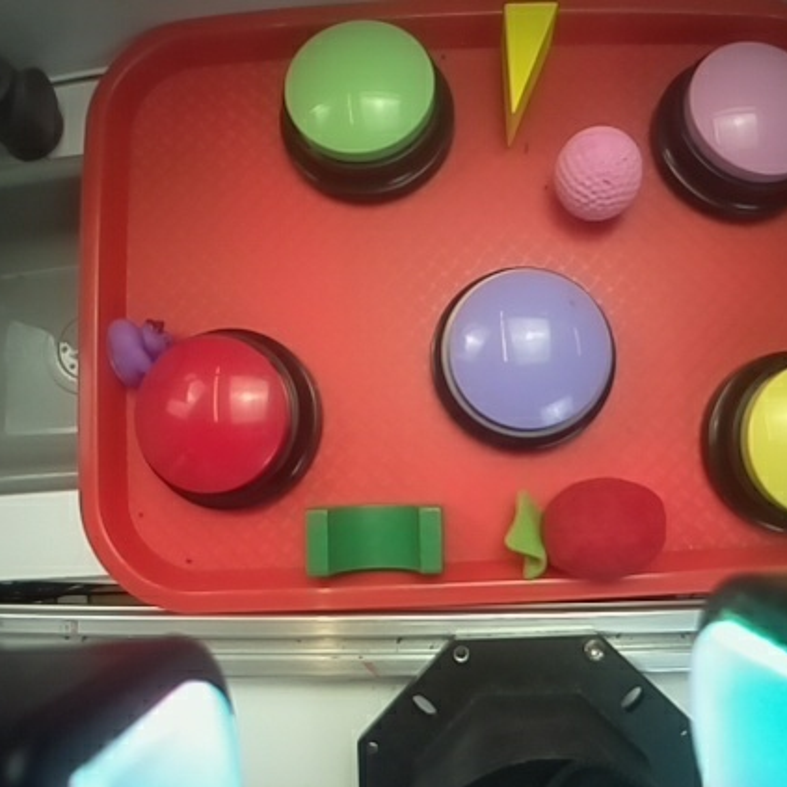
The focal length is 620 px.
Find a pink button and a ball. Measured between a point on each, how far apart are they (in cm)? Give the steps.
Pink button: pixel (754, 116), depth ≈ 27.6 cm
Ball: pixel (598, 172), depth ≈ 27.4 cm
Difference across the image ≈ 8.1 cm
Depth difference = 27.6 − 27.4 = 0.2 cm
Total distance = √(difference across the image² + depth difference²) = √(8.1² + 0.2²) = 8.1 cm
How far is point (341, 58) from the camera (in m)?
0.28
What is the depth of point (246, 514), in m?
0.30
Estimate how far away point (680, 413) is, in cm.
30.3
